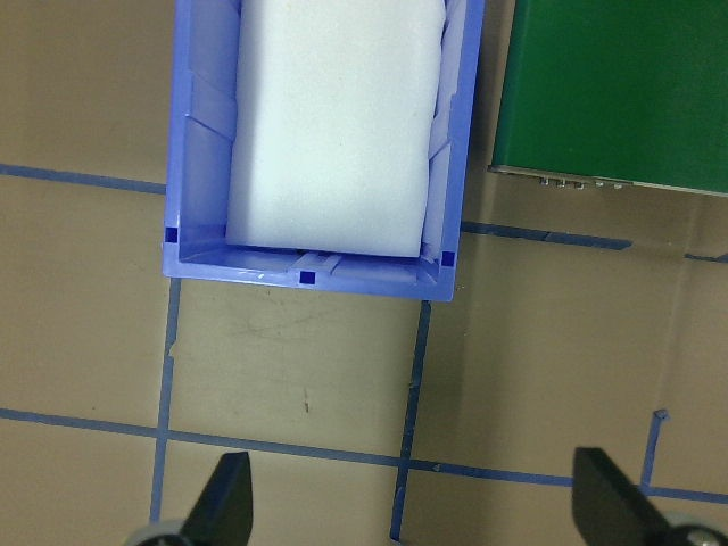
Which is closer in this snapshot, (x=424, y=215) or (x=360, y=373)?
(x=424, y=215)

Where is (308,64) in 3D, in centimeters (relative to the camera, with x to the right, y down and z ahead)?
(-5.0, -17.7, 44.4)

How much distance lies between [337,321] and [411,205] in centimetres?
13.4

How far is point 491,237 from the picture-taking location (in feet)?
1.621

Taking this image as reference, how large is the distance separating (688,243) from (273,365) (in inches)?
16.12

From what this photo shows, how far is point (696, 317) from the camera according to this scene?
49.9cm

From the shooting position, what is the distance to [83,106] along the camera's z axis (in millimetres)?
486

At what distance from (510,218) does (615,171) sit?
0.337 feet

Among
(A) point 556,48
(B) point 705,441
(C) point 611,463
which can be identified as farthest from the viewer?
(B) point 705,441

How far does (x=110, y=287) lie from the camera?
19.90 inches

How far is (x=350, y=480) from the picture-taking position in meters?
0.523

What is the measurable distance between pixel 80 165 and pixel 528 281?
17.14 inches

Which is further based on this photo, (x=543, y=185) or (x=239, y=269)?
(x=543, y=185)

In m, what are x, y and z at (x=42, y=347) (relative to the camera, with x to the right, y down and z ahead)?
(-0.318, 0.072, 0.513)

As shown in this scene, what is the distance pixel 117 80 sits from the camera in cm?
48.3

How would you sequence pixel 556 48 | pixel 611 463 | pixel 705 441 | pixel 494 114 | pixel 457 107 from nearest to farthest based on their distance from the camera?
pixel 611 463, pixel 457 107, pixel 556 48, pixel 494 114, pixel 705 441

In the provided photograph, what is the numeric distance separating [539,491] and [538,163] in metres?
0.323

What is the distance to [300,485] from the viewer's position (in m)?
0.525

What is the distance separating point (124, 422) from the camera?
0.521 meters

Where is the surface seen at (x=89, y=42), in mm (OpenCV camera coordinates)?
(-255, -211, 480)

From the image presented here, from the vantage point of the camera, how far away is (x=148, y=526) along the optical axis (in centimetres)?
52.4

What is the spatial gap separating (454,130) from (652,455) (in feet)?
1.269

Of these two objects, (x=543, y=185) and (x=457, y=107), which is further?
(x=543, y=185)
